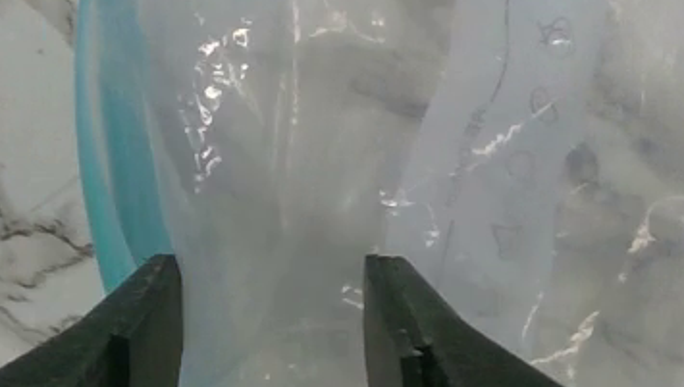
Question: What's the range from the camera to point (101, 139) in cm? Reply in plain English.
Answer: The camera is 20.4 cm from point (101, 139).

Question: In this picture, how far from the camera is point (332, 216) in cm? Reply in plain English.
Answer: Estimated at 20.8 cm.

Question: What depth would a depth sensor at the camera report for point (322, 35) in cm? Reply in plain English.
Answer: Point (322, 35) sits about 19.9 cm away.

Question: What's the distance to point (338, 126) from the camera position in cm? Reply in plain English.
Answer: Somewhere near 20.4 cm.

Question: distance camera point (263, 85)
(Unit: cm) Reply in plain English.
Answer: Looks like 20.2 cm.

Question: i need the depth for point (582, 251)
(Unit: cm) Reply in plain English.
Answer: 20.9 cm, roughly.

